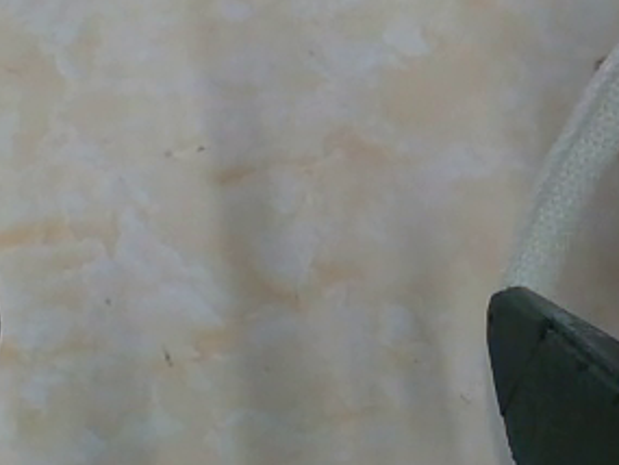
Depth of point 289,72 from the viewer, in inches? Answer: 14.8
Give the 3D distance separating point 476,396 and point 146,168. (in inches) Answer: 6.4
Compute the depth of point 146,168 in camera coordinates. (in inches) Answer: 14.1
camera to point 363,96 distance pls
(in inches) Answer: 14.7
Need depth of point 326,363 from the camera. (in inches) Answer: 13.0
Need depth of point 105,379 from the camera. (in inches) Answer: 12.8
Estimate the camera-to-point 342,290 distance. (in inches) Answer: 13.4
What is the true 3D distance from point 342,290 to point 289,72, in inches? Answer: 4.0
